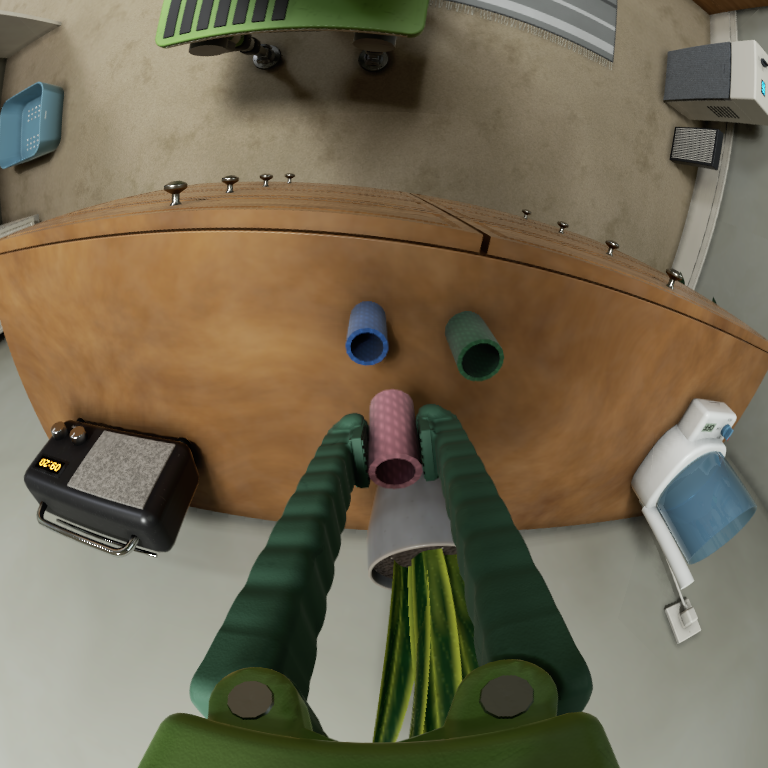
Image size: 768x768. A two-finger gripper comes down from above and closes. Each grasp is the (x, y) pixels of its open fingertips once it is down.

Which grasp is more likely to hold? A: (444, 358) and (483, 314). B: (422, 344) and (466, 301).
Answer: A

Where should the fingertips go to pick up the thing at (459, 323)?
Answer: [[442, 359], [501, 328]]

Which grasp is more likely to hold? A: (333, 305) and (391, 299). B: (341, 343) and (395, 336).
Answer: B

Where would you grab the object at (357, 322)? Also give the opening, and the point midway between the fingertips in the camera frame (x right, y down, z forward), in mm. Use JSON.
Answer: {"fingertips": [[335, 329], [397, 331]], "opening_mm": 57, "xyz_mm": [-16, -49, 312]}

